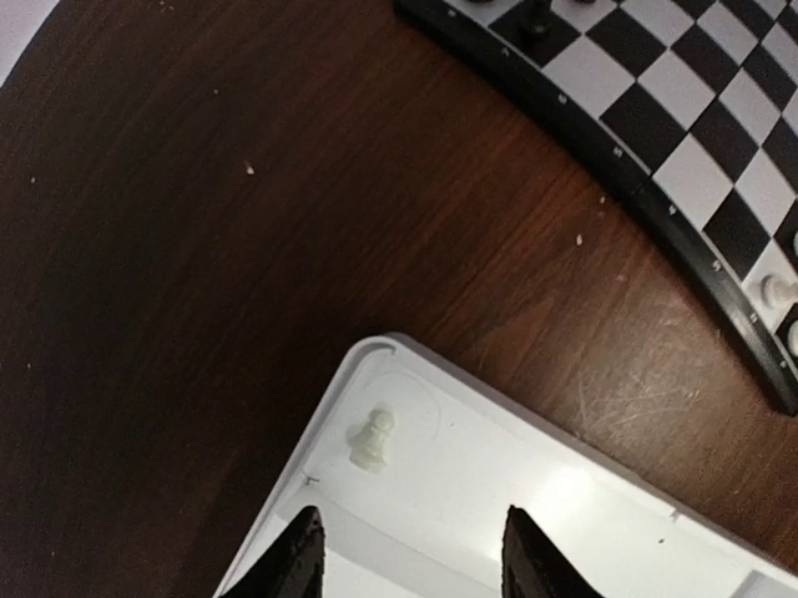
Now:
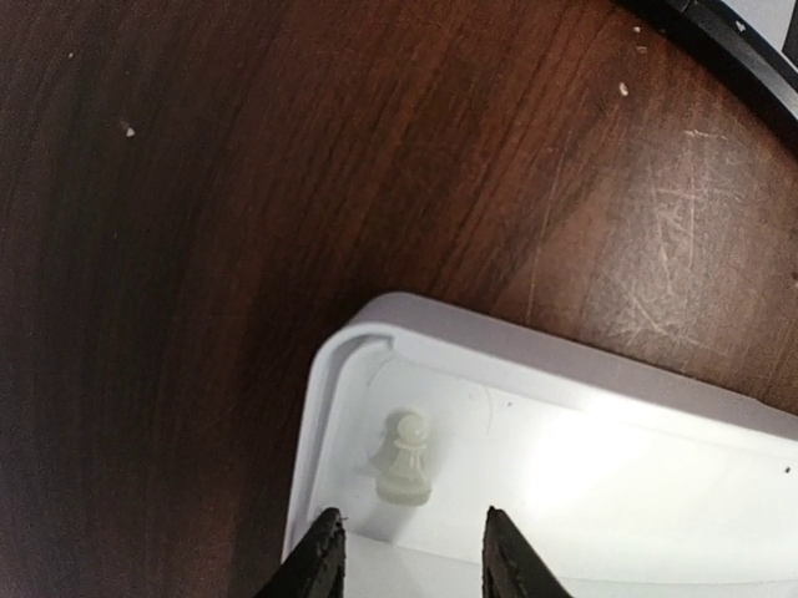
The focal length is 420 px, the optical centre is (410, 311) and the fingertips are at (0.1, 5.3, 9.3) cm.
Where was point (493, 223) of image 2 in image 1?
[470, 306]
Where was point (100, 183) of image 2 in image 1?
[216, 197]
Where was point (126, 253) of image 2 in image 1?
[221, 252]
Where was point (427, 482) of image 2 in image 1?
[384, 460]
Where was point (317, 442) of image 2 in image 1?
[325, 413]
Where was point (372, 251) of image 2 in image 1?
[391, 304]
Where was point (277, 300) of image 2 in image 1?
[320, 317]
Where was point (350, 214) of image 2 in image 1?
[384, 277]
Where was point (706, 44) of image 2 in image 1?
[645, 218]
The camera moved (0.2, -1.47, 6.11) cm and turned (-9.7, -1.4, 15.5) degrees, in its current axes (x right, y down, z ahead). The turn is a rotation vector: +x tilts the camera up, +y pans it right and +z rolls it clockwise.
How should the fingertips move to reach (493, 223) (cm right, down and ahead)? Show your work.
Match in image 1: (470, 306)
Lens distortion: small
Without the rotation = (470, 306) rotated by (9.7, 1.4, -15.5) degrees = (468, 217)
Disparity in x = 468 − 493 = -25 px
Pixels from centre = 468 − 410 = 58 px
Depth = (focal length × move right − pixels from centre × move ahead) ÷ disparity = (420 × 0.2 − 58 × 6.11) ÷ (-25) = (84 − 354.38) ÷ (-25) = -270.38 ÷ (-25) = 10.8 cm
Right of the camera = (x − centre x) × depth ÷ focal length = (493 − 410) × 10.8 ÷ 420 = 2.1 cm
Down from the camera = (y − centre y) × depth ÷ focal length = (223 − 311) × 10.8 ÷ 420 = -2.3 cm
From the fingertips = (right, down, depth) − fingertips = (2.1, -2.3, 10.8) − (0.1, 5.3, 9.3) = (2.0, -7.6, 1.5) cm
If I closed now, would that point be between the fingertips? no
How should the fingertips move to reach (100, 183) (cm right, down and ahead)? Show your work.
Match in image 1: (216, 197)
Lens distortion: too large to triangulate
Estimated depth ≈ 11.2 cm
Right of the camera ≈ -10.6 cm
Down from the camera ≈ -4.3 cm
From the fingertips = (right, down, depth) − fingertips = (-10.6, -4.3, 11.2) − (0.1, 5.3, 9.3) = (-10.7, -9.6, 1.9) cm
If I closed now, would that point be between the fingertips? no
